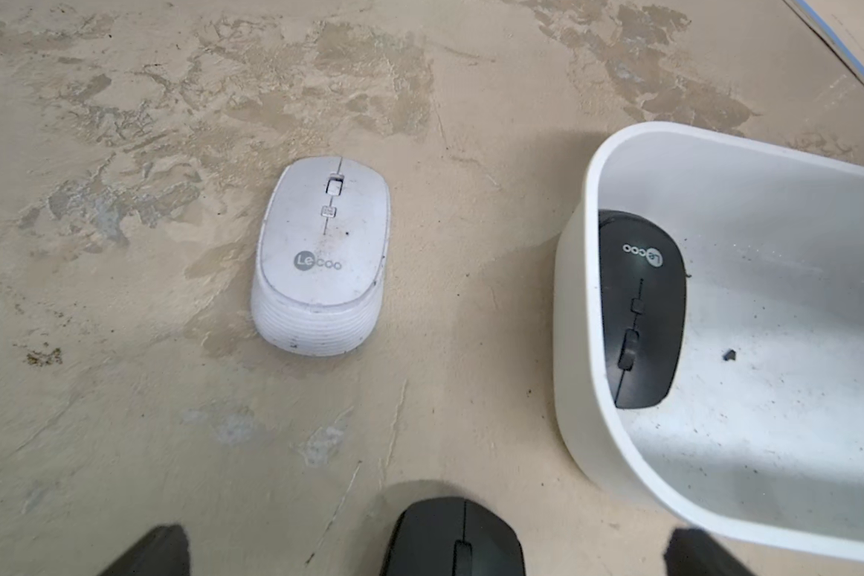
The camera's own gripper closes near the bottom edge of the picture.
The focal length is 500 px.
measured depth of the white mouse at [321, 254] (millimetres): 213
